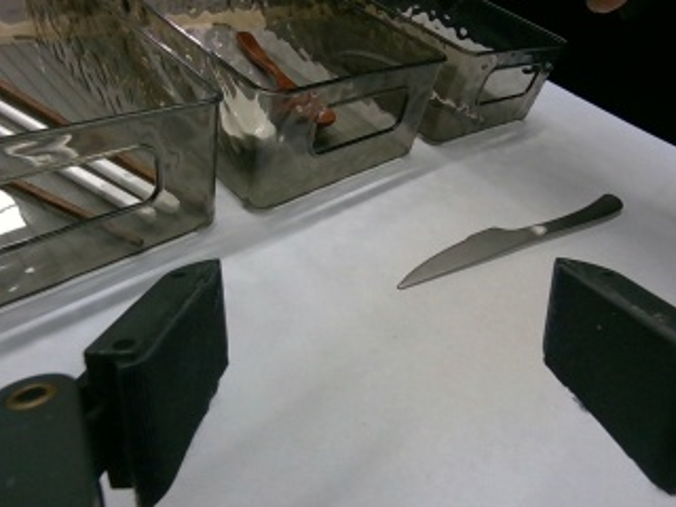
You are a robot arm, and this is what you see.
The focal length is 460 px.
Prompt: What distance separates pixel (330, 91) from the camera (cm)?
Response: 24.1 cm.

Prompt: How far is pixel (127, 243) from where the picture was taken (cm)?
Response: 21.9 cm.

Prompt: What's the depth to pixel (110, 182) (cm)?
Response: 25.4 cm.

